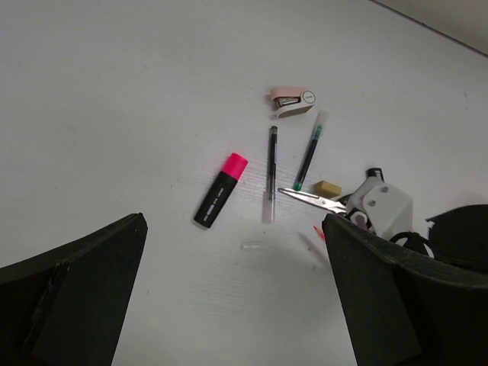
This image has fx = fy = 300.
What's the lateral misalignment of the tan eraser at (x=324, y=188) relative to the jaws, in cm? 11.8 centimeters right.
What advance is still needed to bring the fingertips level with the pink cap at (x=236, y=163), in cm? 19.4 centimeters.
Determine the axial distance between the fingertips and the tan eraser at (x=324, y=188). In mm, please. 184 millimeters.
